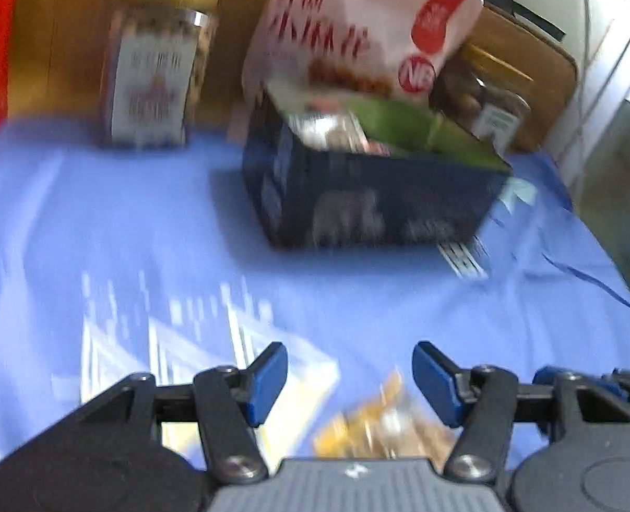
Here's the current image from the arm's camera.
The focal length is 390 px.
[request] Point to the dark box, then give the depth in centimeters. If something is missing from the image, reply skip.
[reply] column 377, row 204, 26.2 cm
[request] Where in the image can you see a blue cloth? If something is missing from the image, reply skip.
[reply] column 85, row 225
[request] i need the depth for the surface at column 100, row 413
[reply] 7.3 cm
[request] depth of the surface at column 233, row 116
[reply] 37.7 cm
